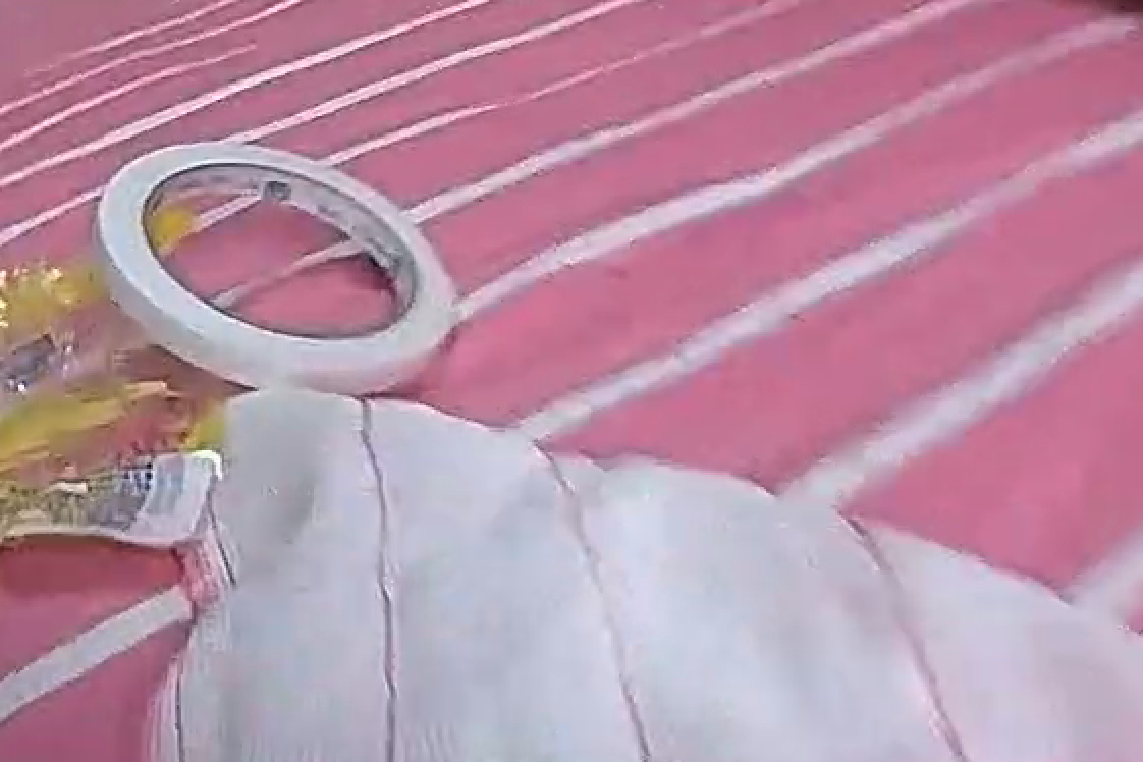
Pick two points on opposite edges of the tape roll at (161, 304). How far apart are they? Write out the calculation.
True size ≈ 10.0 cm
Opposite edges: (99, 218), (453, 327)
Apparent size = √((453 - 99)² + (327 - 218)²) = 370 px
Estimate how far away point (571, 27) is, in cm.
54.3
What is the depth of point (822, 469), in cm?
27.9
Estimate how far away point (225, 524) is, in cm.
28.5
